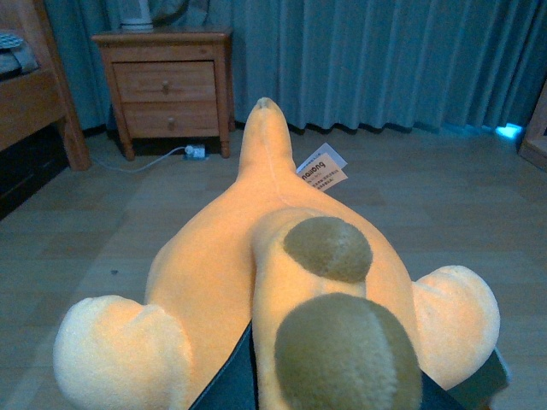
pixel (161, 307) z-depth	5.1 inches
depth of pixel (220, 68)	50.2 inches
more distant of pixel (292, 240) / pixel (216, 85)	pixel (216, 85)
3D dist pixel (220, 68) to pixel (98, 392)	51.6 inches
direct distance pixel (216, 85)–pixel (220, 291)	51.3 inches
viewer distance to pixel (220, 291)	4.8 inches
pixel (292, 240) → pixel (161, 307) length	3.0 inches
